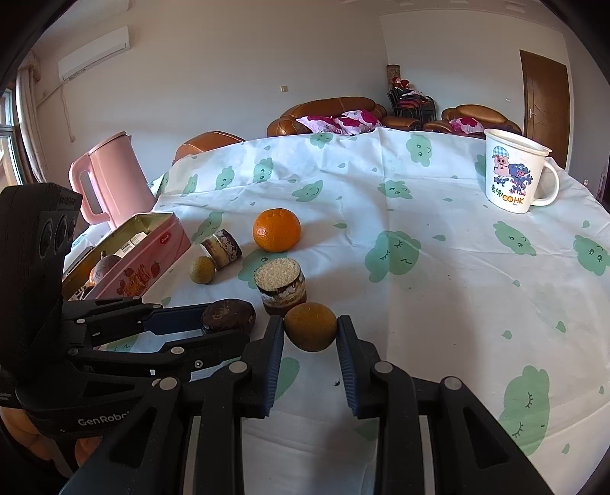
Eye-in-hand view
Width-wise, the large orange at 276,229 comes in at 0.046 m.
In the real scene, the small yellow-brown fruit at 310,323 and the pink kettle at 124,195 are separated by 0.529 m, point to point.
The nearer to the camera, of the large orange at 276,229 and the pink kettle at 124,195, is the large orange.
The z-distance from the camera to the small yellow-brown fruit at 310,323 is 0.109 m.
